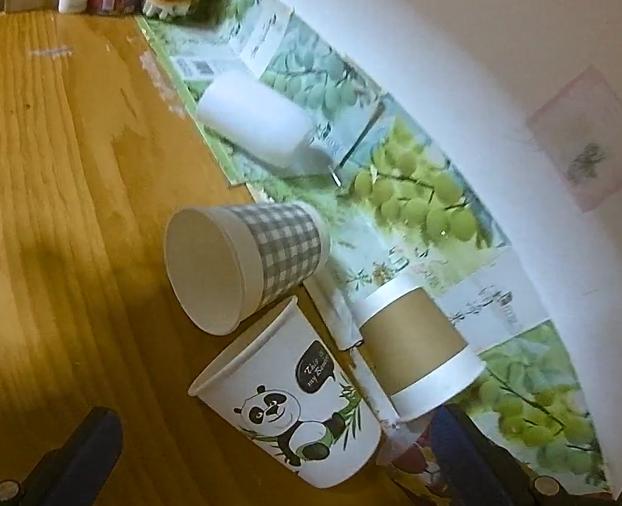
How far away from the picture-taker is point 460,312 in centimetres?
28.7

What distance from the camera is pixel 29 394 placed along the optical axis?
0.474 ft

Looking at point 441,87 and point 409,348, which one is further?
point 441,87

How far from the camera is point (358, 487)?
0.20 meters

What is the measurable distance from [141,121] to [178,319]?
19.1 cm

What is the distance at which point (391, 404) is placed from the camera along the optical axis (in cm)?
25.0

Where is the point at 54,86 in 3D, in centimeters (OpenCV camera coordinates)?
(-23.8, -17.1, 26.9)

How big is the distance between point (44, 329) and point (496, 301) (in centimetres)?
30.9

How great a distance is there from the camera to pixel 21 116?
0.769 ft

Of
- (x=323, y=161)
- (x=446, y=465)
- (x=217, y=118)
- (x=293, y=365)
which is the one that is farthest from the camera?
(x=323, y=161)

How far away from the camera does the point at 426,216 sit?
296 mm

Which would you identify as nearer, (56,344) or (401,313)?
(56,344)

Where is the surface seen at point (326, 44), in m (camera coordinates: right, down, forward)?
(0.019, -0.204, 0.320)

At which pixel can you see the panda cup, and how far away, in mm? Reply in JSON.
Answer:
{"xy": [296, 406], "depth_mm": 156}

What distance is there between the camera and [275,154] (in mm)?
296

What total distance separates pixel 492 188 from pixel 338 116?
0.16 metres

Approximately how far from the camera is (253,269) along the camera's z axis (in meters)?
0.18

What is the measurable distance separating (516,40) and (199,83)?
306mm
